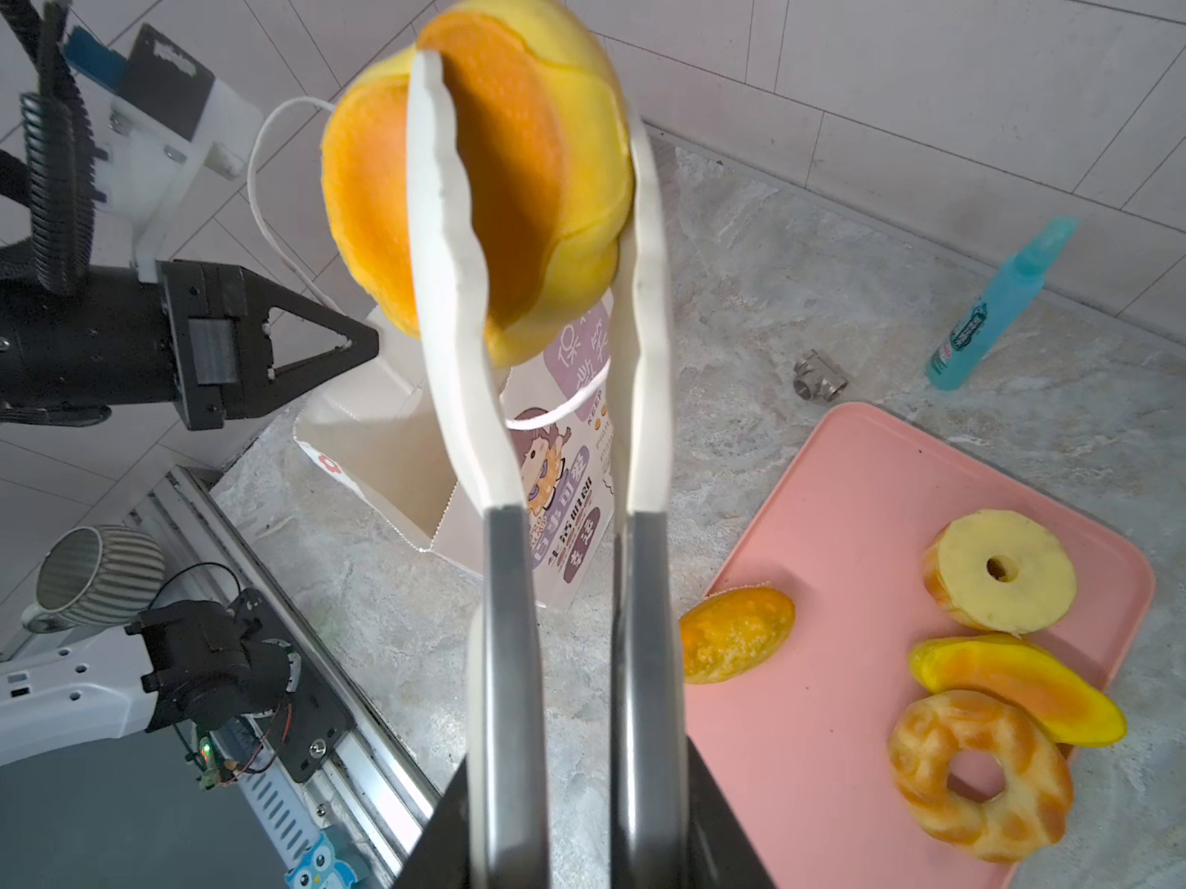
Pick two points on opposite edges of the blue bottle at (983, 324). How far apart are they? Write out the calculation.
True size ≈ 16.3 cm
Endpoints: (935, 385), (1069, 218)
Size in the image = sqrt((1069 - 935)^2 + (385 - 218)^2) = 214 px
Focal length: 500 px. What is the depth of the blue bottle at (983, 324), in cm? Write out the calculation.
Depth = focal length * true size / size in the image = 500 * 16.3 / 214 = 38.1 cm
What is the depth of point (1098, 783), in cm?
36.4
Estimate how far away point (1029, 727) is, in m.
0.342
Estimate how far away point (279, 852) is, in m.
0.458
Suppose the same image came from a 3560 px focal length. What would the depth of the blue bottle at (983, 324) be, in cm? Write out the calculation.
Depth = focal length * true size / size in the image = 3560 * 16.3 / 214 = 271.2 cm
